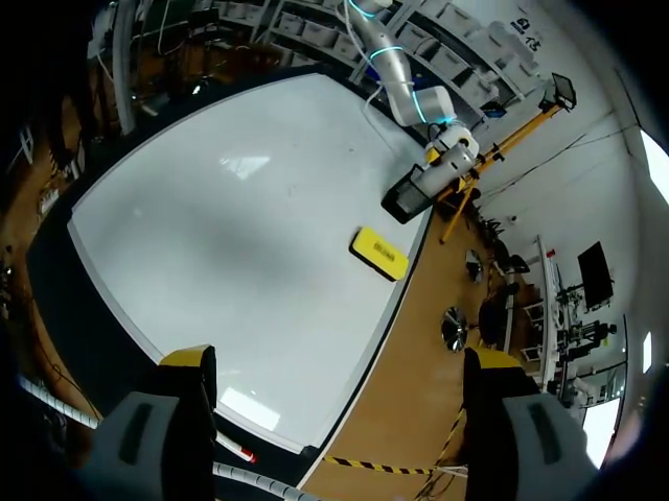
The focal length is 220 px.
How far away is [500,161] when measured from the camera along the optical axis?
1.823 metres

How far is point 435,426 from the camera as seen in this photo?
45.05 inches

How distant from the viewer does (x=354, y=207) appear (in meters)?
0.425

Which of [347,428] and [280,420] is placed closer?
[280,420]

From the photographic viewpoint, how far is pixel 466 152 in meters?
0.305

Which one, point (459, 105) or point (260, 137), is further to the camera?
point (459, 105)

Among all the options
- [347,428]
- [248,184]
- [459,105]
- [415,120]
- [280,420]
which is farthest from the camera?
[459,105]

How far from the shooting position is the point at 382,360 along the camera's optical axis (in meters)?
1.184

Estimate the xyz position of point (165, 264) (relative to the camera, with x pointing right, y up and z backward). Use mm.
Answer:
(-244, -13, -238)

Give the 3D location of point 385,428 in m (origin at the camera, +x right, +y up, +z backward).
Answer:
(0.273, -1.048, -1.012)

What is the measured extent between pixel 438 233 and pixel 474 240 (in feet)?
2.276

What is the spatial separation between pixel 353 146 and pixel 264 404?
0.558 m

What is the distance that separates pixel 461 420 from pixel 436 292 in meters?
1.186

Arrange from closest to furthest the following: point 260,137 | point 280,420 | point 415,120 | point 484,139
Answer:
point 280,420 → point 260,137 → point 415,120 → point 484,139

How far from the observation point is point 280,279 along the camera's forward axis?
31.0 centimetres

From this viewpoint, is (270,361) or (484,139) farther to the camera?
(484,139)

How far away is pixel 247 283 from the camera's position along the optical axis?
287 millimetres

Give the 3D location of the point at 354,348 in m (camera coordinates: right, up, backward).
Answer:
(0.023, -0.144, -0.321)

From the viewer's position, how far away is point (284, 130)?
0.421 m

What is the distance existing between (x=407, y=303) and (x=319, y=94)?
1.297 metres

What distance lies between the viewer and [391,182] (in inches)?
20.06

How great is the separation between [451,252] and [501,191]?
1.211 meters

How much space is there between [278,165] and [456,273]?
1.841 meters
